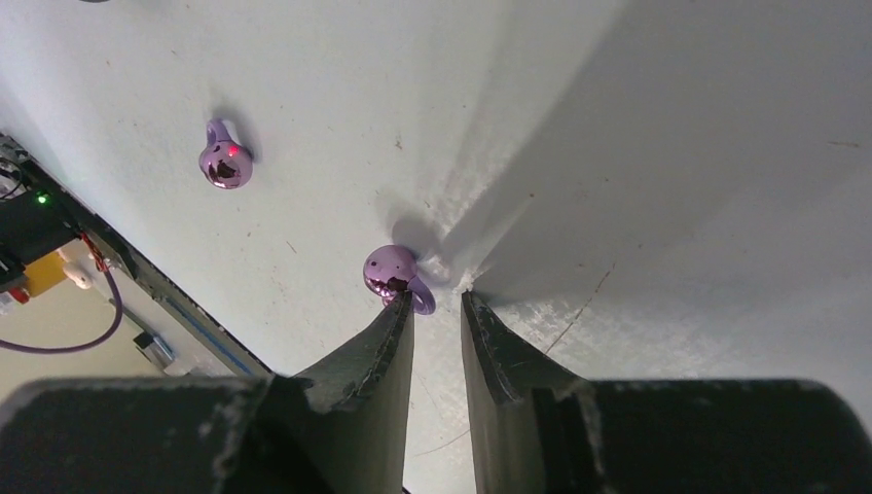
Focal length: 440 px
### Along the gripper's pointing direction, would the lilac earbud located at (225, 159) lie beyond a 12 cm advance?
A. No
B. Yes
A

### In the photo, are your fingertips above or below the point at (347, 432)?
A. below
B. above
B

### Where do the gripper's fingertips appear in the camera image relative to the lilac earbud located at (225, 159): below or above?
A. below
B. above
A

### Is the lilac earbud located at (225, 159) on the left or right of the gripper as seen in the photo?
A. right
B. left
B

